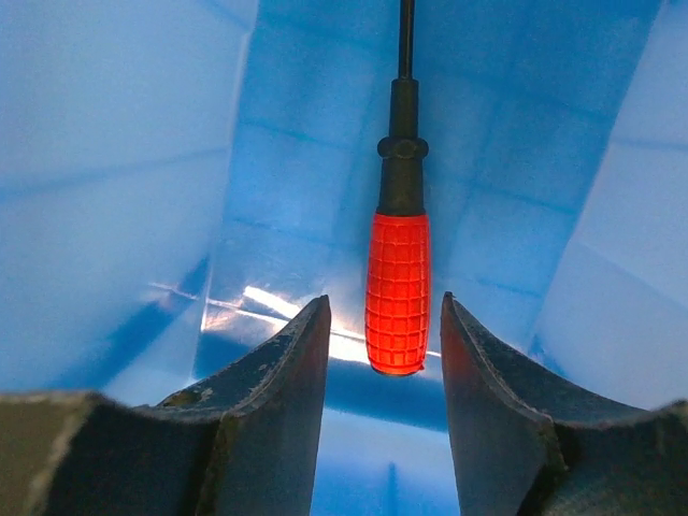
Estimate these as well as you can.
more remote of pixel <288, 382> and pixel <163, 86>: Pixel <163, 86>.
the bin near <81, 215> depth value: 3.5 inches.
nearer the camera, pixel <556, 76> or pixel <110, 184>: Pixel <110, 184>.
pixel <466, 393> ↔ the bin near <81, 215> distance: 3.2 inches.
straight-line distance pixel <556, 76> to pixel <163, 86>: 4.7 inches.
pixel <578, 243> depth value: 6.3 inches.
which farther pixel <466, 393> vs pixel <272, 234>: Pixel <272, 234>.
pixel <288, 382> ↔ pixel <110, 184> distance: 2.1 inches.
